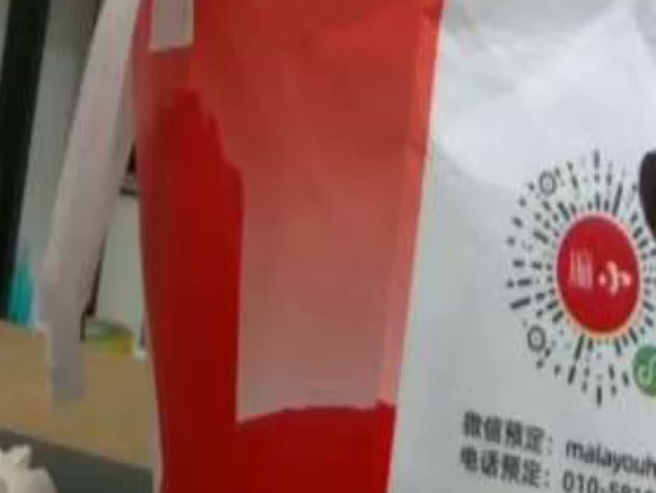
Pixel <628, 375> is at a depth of 20.2 cm.
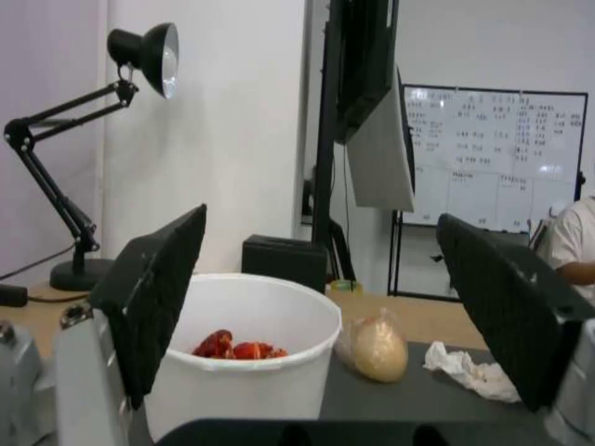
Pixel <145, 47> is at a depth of 63.0 cm.
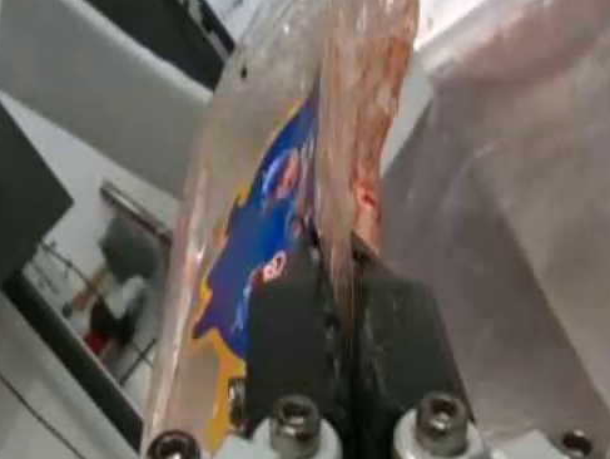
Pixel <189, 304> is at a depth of 17.0 cm.
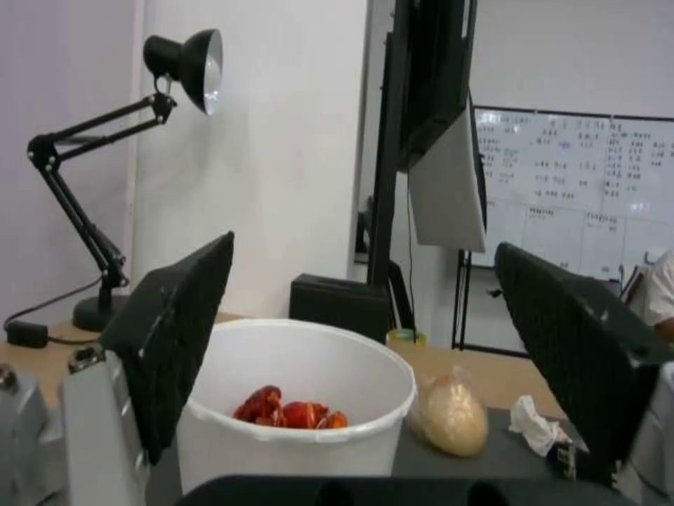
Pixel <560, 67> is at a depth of 273.7 cm.
